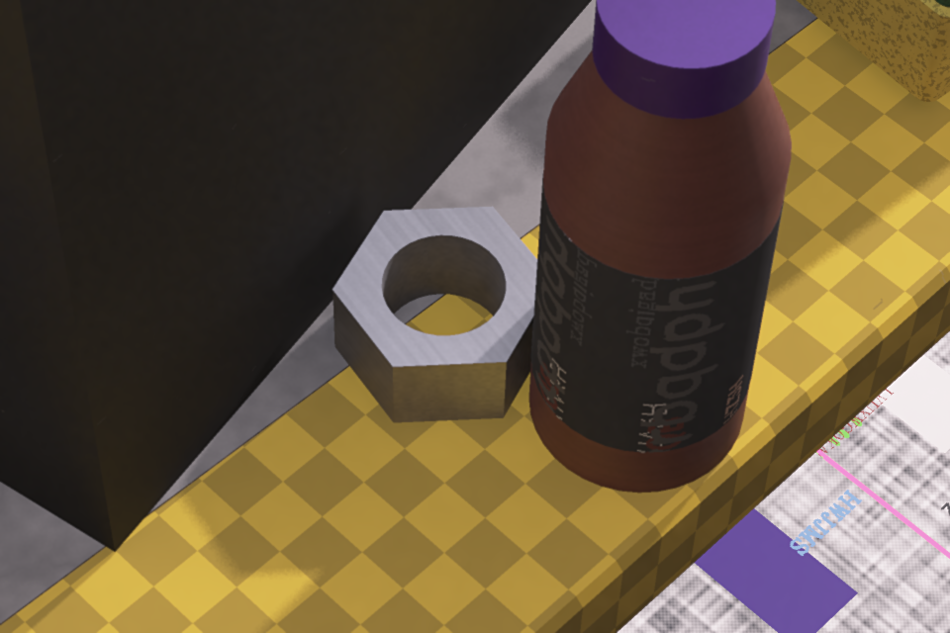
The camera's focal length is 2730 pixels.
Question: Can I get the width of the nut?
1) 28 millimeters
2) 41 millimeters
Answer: 2) 41 millimeters

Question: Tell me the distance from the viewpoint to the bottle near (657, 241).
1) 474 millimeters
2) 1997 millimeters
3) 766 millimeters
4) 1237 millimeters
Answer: 1) 474 millimeters

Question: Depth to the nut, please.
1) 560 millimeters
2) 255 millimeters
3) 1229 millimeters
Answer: 1) 560 millimeters

